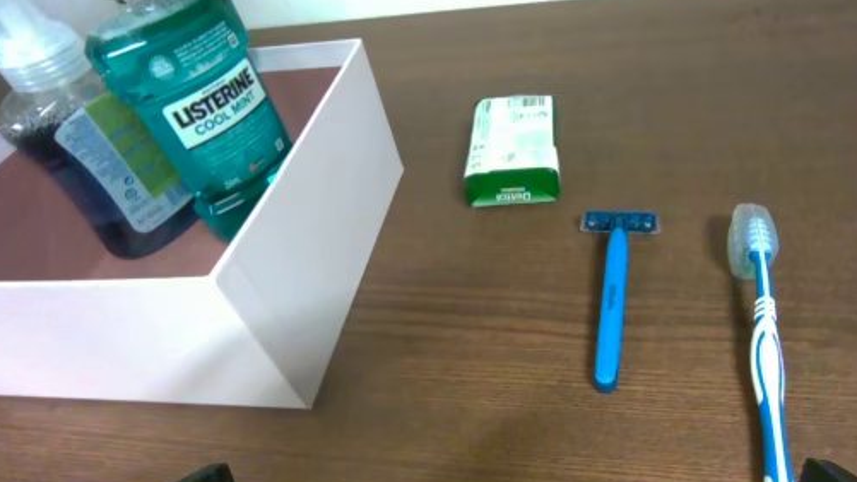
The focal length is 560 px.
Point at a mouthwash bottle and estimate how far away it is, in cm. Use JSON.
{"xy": [170, 48], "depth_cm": 26.9}
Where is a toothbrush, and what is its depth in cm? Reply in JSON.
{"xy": [755, 243], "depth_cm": 26.8}
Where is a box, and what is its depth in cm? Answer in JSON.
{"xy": [199, 325], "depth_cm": 21.6}
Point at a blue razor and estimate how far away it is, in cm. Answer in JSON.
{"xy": [618, 223], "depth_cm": 31.0}
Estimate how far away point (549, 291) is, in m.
0.29
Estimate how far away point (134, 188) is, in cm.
33.1
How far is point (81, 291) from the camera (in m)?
0.20
